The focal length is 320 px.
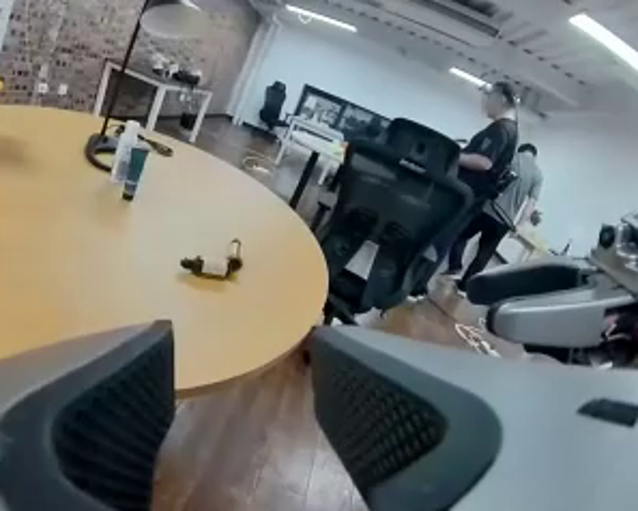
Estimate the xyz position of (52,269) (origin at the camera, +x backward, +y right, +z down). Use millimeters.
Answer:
(-345, -341, 40)

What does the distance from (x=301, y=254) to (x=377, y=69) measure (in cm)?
507.8

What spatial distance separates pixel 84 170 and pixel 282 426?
3.809 ft

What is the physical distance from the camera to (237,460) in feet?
3.52

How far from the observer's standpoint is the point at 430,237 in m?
1.36

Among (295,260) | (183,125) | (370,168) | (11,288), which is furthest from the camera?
(183,125)

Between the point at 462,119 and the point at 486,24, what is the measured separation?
1978 mm

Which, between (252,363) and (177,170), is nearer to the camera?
(252,363)

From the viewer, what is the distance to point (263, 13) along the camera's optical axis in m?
4.58

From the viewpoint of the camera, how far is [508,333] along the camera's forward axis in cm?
22.4

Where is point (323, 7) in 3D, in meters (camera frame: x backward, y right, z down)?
(-4.307, 0.267, -3.932)

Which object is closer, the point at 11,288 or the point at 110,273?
the point at 11,288

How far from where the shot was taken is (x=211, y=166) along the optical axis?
97.9 centimetres

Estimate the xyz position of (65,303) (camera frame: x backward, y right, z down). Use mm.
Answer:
(-324, -294, 77)

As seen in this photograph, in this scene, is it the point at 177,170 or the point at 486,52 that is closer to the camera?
the point at 177,170

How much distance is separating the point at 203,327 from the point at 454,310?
296.5 centimetres

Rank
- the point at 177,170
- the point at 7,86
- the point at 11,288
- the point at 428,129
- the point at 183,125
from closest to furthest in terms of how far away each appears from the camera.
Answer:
1. the point at 11,288
2. the point at 177,170
3. the point at 428,129
4. the point at 7,86
5. the point at 183,125

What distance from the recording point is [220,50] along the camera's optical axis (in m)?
4.51

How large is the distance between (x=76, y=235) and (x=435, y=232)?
124.9cm

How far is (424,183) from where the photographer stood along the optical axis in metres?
1.24

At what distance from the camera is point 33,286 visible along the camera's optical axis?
309mm

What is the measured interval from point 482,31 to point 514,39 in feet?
3.21

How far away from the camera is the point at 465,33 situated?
340.6cm
